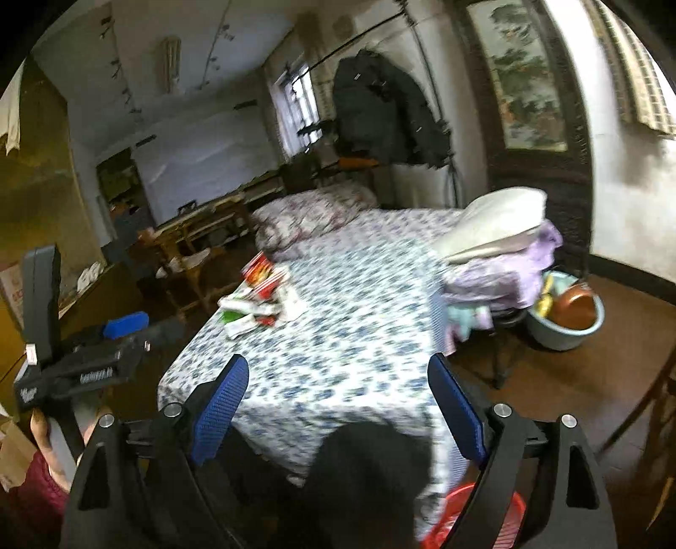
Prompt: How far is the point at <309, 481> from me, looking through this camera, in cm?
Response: approximately 23.8 cm

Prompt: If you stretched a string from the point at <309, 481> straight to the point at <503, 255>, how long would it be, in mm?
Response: approximately 663 mm

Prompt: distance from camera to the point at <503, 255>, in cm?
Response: approximately 58.9 cm

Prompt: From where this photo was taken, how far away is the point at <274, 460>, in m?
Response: approximately 0.426 m

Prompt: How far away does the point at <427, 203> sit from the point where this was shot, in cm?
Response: approximately 169.8 cm

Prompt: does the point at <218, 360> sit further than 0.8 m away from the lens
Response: nope

